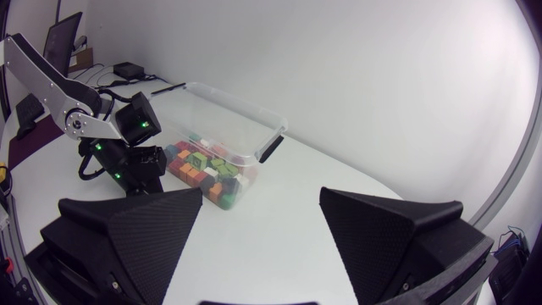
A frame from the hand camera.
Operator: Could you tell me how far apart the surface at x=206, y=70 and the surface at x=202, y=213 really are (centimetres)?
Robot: 63.0
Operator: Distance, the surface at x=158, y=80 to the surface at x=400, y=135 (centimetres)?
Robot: 114.6
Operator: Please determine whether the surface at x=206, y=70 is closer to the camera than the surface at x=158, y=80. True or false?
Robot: true
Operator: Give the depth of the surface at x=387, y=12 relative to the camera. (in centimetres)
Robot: 39.4
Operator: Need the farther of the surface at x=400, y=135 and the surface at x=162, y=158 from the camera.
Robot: surface at x=400, y=135
